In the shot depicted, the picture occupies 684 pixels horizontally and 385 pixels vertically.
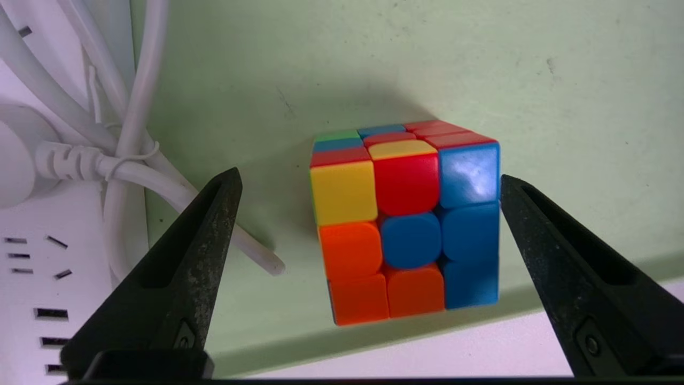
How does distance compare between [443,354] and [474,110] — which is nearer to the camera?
[474,110]

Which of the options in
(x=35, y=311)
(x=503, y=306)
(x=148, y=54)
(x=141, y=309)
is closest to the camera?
(x=141, y=309)

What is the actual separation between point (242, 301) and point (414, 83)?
132 millimetres

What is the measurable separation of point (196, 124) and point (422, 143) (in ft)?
0.312

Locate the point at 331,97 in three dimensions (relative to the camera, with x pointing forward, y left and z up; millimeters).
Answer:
(144, 4, 41)

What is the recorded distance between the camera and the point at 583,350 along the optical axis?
80 millimetres

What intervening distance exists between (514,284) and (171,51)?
7.60 inches

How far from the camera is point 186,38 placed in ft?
0.440

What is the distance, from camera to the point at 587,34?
14.1 centimetres

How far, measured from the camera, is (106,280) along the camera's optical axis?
0.434 feet

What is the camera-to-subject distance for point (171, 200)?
0.375 ft

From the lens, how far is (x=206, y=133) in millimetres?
146

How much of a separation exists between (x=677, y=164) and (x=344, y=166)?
0.171 m

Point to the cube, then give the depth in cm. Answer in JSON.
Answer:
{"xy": [406, 224], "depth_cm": 10.3}

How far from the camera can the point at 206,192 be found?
10.6 cm

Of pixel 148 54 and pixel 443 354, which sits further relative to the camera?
pixel 443 354

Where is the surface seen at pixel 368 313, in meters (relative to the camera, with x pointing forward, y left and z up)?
(0.112, -0.009, -0.039)

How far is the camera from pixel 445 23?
137mm
